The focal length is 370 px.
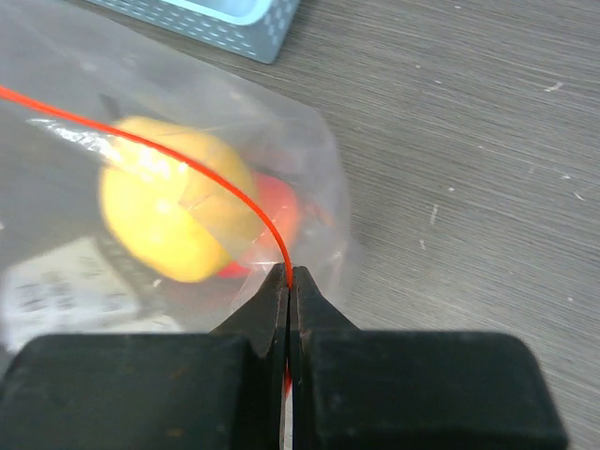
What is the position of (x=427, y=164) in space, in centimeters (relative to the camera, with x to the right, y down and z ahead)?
(11.0, -5.4, 30.7)

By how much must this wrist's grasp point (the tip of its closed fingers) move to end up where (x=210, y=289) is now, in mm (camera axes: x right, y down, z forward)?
(-73, 36, 180)

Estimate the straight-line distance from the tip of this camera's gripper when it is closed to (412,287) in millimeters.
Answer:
190

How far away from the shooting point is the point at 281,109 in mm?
328

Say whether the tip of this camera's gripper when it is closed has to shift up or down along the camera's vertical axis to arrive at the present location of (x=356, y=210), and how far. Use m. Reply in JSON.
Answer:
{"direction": "up", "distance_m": 0.034}

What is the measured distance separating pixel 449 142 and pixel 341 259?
13.3cm

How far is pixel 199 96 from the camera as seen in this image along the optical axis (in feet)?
1.089

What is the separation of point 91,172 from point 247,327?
0.347m

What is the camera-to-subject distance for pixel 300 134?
318 mm

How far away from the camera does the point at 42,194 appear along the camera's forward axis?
367 mm

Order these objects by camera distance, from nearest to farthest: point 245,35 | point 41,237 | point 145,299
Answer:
point 245,35 < point 145,299 < point 41,237

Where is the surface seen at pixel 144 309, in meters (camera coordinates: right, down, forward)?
(-0.140, 0.075, 0.342)

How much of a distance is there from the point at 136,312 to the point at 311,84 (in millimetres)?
264

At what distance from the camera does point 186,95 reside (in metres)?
0.333

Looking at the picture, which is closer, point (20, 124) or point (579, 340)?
point (579, 340)

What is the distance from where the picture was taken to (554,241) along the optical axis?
28.9 centimetres

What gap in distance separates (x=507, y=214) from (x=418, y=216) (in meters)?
0.070

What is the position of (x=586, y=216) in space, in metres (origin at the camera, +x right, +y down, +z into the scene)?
(0.229, -0.010, 0.286)

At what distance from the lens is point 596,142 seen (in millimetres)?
285

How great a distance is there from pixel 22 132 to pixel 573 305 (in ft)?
1.738

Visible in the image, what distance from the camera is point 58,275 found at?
355 millimetres

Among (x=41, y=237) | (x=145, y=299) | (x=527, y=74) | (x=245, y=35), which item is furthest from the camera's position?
(x=41, y=237)

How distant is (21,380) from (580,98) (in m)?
0.376

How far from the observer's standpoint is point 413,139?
30.9cm

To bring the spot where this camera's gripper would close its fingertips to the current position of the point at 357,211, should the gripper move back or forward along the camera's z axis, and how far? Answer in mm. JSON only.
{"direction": "forward", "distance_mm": 168}

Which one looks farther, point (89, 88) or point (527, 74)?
point (89, 88)
